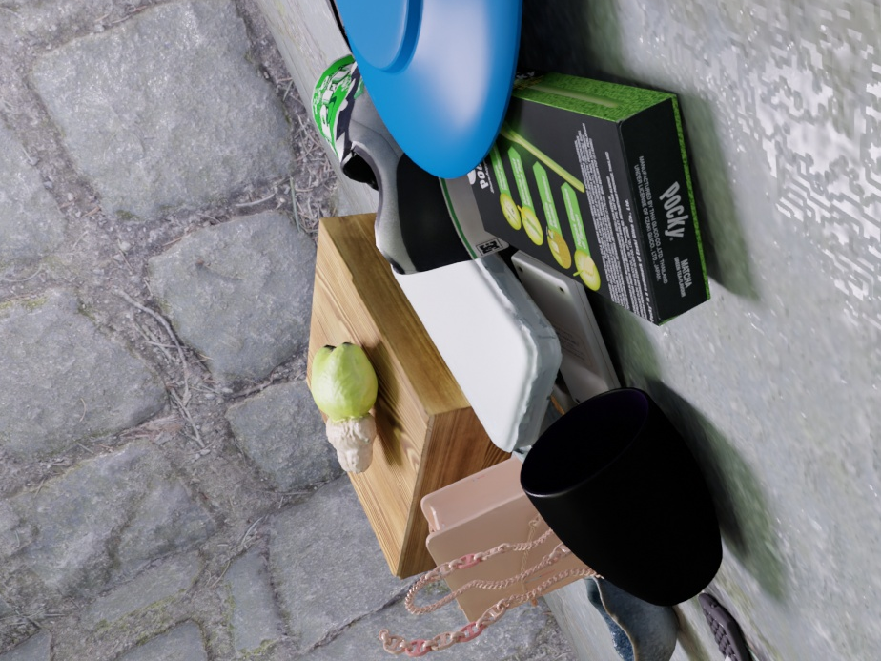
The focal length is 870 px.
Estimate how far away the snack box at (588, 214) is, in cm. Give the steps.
Edges: (650, 88), (650, 322)
True size: about 9.8 cm
Size in pixels = 322 - 88 = 234 px
Depth = focal length * true size / size in pixels = 870 * 9.8 / 234 = 36.4 cm
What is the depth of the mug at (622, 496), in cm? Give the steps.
Edges: (564, 414), (699, 594)
True size: about 12.5 cm
Size in pixels = sqrt((699 - 564)^2 + (594 - 414)^2) = 225 px
Depth = focal length * true size / size in pixels = 870 * 12.5 / 225 = 48.3 cm
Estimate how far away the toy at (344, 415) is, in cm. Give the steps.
Edges: (324, 345), (367, 468)
True size: about 11.4 cm
Size in pixels = sqrt((367 - 324)^2 + (468 - 345)^2) = 130 px
Depth = focal length * true size / size in pixels = 870 * 11.4 / 130 = 76.3 cm
